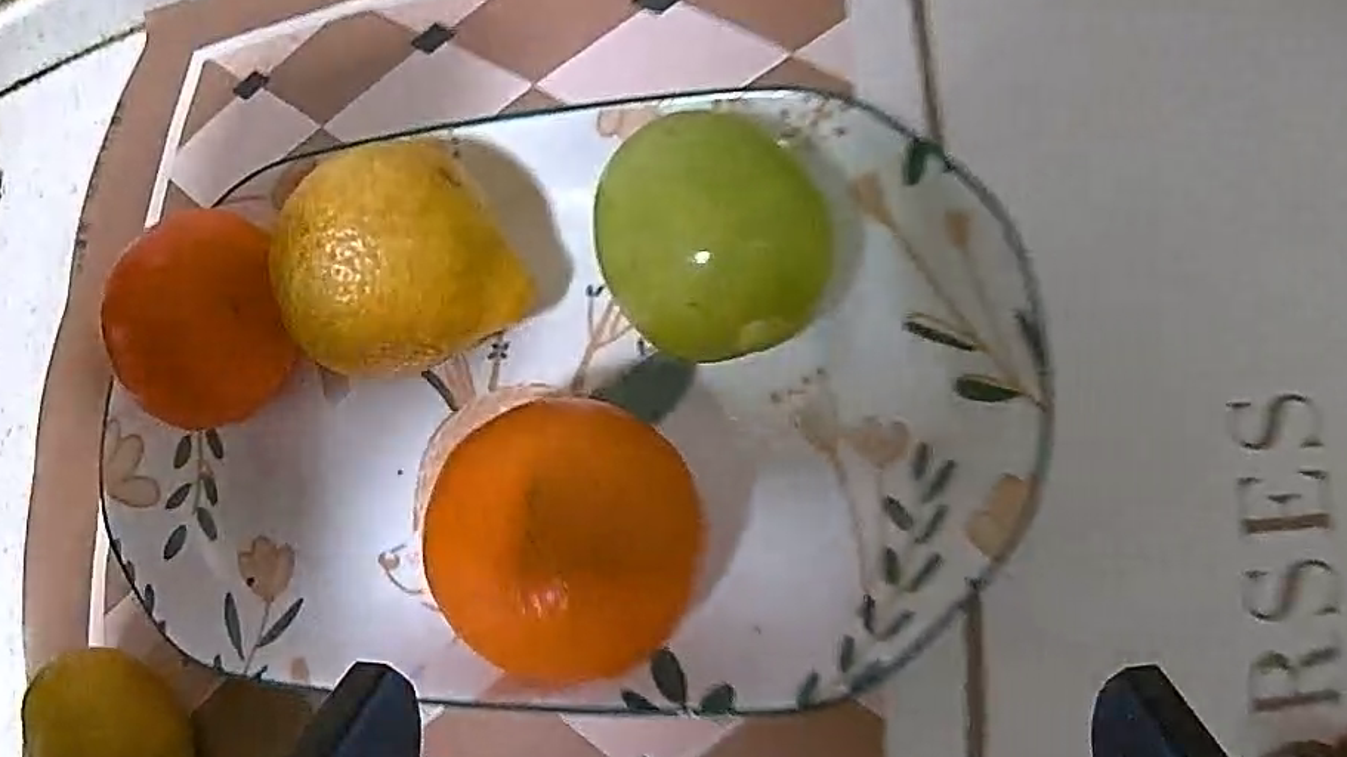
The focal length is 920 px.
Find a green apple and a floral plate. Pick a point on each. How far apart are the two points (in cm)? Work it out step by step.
Green apple: at (714, 237), depth ≈ 19.6 cm
Floral plate: at (907, 602), depth ≈ 20.4 cm
Gap in the image plane ≈ 9.2 cm
Depth gap = 20.4 - 19.6 = 0.8 cm
Total distance = √(gap in the image plane² + depth gap²) = √(9.2² + 0.8²) = 9.2 cm
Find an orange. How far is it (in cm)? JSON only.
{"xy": [197, 318], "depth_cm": 21.0}
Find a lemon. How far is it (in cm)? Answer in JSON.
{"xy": [389, 258], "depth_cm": 20.2}
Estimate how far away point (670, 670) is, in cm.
20.8
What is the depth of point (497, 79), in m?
0.283
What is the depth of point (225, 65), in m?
0.310
